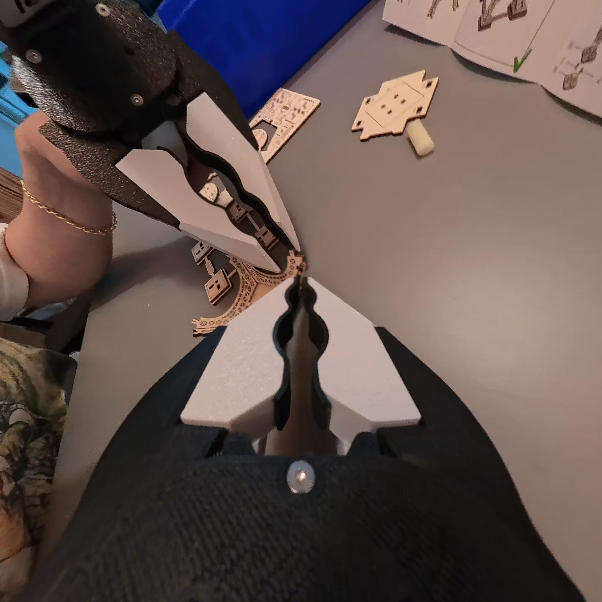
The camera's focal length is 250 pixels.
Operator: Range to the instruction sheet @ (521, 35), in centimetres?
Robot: 14 centimetres
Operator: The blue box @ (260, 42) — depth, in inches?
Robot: 10 inches
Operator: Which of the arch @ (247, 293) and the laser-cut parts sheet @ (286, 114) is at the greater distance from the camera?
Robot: the laser-cut parts sheet
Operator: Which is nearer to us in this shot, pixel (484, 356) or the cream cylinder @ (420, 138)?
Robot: pixel (484, 356)
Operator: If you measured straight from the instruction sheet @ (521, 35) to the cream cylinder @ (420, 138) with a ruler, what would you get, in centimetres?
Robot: 7 centimetres
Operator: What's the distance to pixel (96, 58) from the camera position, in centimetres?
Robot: 12 centimetres
